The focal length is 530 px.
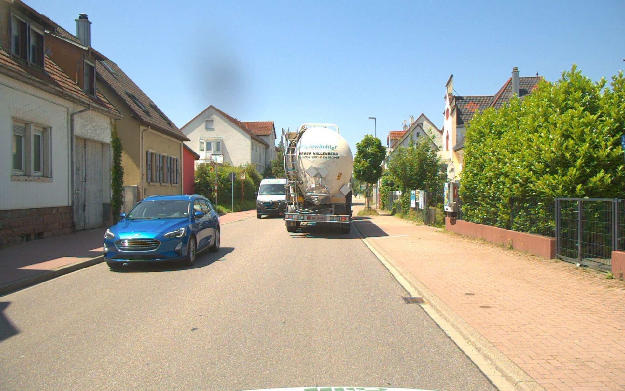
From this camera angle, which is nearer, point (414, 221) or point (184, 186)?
point (414, 221)

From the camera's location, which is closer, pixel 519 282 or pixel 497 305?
pixel 497 305

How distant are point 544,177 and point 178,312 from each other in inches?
336

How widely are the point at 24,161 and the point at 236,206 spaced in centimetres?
2465

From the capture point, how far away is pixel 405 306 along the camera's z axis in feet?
24.1

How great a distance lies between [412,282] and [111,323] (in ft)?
16.6

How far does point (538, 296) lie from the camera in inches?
297

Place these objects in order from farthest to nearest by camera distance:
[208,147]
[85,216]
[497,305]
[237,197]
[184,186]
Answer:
[208,147] → [237,197] → [184,186] → [85,216] → [497,305]

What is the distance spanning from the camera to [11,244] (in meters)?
14.7

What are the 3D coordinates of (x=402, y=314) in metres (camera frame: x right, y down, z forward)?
(1.13, 1.55, 7.02)

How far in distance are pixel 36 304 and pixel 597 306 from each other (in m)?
7.86

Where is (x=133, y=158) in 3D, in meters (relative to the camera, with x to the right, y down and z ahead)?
(-9.15, -1.62, 26.13)

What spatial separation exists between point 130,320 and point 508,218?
10.6 metres

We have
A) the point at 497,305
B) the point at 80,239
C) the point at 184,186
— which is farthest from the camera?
the point at 184,186

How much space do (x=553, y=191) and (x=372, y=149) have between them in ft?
76.9

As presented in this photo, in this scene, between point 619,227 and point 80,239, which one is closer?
point 619,227

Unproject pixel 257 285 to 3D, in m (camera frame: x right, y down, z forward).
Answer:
(-1.01, 1.49, 8.87)

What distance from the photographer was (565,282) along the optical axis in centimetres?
866

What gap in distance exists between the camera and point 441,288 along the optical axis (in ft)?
27.8

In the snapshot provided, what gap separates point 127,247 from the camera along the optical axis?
1084 centimetres

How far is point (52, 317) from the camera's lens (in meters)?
6.82

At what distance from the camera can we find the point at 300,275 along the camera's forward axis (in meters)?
9.95

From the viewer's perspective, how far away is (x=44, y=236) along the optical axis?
54.4 ft
